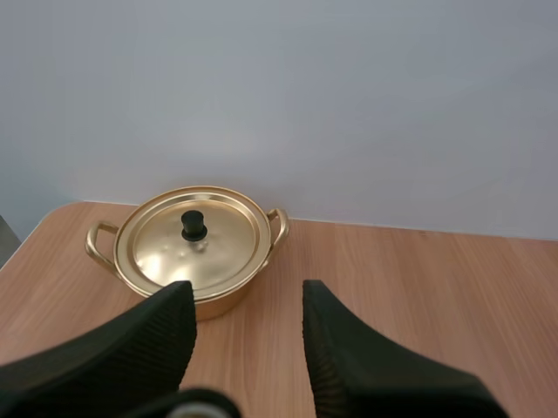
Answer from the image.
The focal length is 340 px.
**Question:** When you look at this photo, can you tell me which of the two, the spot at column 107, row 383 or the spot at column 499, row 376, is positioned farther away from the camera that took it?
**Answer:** spot at column 499, row 376

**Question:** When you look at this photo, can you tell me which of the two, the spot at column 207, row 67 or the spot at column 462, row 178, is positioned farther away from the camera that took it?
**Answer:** spot at column 462, row 178

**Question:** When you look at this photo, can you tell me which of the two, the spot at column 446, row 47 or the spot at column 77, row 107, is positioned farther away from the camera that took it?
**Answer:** spot at column 77, row 107

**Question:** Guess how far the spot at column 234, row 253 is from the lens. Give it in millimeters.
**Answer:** 360

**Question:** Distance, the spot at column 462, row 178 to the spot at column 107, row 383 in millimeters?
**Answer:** 472

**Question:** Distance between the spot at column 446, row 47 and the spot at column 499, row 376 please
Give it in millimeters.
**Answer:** 348

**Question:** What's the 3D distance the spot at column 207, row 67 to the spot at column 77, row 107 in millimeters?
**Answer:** 173

